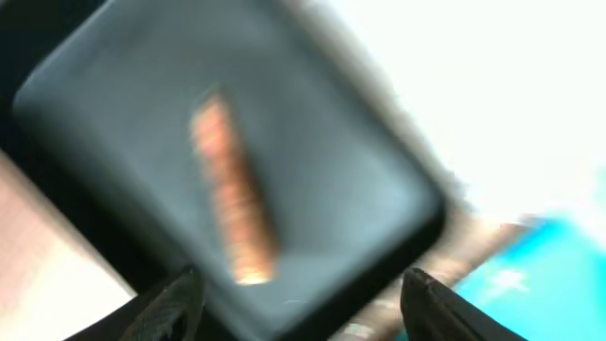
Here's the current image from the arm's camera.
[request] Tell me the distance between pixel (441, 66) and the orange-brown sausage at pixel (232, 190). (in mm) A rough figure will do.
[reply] Roughly 165 mm.
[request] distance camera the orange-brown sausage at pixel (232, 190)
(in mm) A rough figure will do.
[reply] Roughly 198 mm.
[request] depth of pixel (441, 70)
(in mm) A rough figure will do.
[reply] Roughly 211 mm.
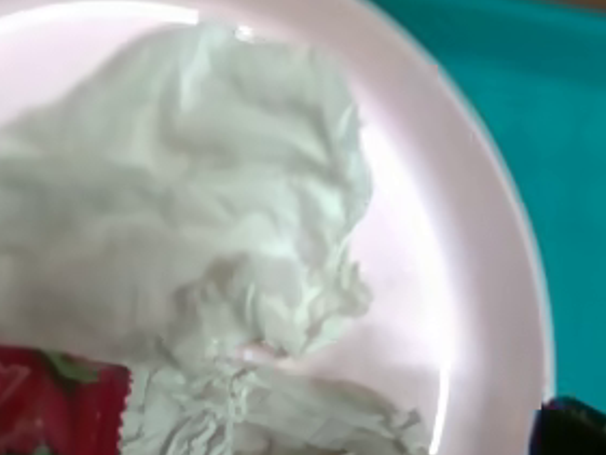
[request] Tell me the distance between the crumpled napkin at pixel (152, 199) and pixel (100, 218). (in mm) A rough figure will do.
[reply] Roughly 13 mm.
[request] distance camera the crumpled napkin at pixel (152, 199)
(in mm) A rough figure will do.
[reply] Roughly 163 mm.
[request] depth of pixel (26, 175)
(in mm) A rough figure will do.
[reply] Roughly 155 mm.
